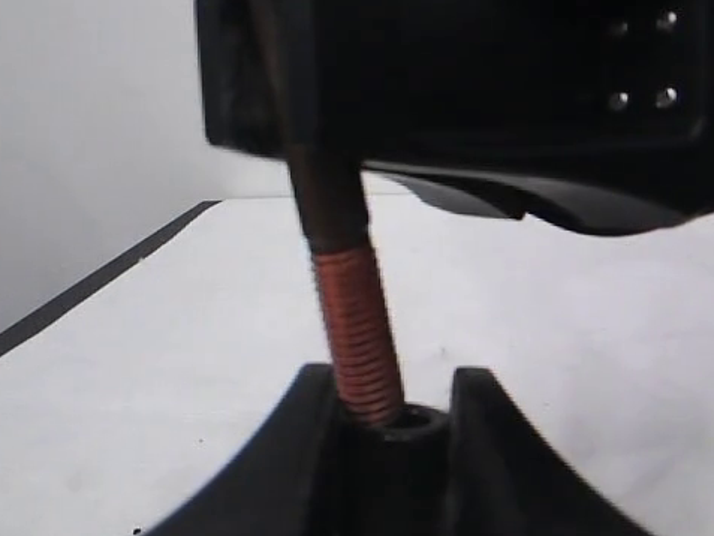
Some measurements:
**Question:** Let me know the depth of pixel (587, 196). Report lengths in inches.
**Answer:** 4.6 inches

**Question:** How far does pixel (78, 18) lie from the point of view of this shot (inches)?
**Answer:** 31.0 inches

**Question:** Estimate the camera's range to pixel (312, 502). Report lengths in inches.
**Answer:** 3.4 inches

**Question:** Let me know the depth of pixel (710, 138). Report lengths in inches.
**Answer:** 4.5 inches

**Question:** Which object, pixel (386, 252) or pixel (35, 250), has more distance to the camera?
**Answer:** Pixel (35, 250)

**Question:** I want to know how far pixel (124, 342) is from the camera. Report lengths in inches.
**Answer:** 22.6 inches

